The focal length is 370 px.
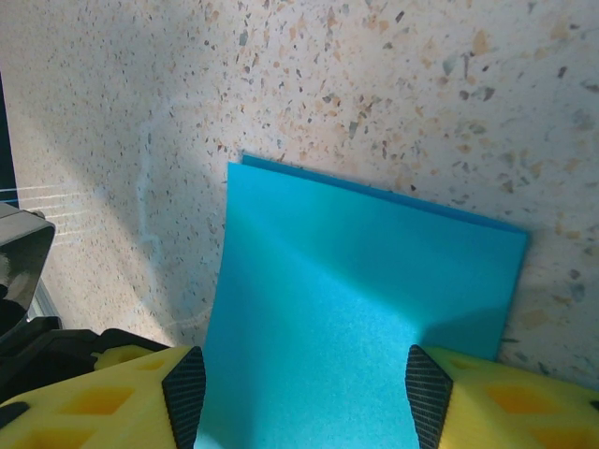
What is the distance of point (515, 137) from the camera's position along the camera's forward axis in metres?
0.070

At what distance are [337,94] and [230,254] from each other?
0.076m

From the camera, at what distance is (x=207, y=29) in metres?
0.133

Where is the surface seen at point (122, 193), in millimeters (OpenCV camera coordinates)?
(-109, -21, 222)

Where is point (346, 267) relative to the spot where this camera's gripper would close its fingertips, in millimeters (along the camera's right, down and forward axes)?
(12, -23, 11)

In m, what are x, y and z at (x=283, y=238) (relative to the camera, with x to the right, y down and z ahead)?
(-0.006, 0.004, 0.121)

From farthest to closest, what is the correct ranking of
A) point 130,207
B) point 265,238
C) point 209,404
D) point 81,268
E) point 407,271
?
point 81,268, point 130,207, point 209,404, point 265,238, point 407,271

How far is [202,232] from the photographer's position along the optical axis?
162mm

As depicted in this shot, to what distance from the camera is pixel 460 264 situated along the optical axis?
8.1 cm

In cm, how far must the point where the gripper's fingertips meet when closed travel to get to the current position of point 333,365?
2.4

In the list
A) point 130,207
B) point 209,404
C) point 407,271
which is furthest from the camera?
point 130,207

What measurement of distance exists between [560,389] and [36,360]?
0.168 m

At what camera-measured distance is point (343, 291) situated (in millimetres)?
107

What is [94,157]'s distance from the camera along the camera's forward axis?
9.79 inches

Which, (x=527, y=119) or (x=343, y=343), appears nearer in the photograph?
(x=527, y=119)

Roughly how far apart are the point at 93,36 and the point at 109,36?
0.027 m

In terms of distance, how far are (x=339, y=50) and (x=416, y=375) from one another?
0.084m

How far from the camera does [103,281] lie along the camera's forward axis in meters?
0.285

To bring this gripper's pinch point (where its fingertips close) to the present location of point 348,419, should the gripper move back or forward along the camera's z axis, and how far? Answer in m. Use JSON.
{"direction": "forward", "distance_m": 0.020}

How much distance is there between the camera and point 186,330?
192mm

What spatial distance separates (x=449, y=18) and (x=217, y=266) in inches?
4.78

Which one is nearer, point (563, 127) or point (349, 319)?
point (563, 127)

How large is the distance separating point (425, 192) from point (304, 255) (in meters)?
0.044

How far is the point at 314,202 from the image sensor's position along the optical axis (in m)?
0.109

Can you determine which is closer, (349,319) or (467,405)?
(467,405)

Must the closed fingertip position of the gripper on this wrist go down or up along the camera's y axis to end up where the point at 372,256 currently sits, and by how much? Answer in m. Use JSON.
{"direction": "up", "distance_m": 0.027}

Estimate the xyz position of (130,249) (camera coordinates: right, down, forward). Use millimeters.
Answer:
(-107, 13, 229)
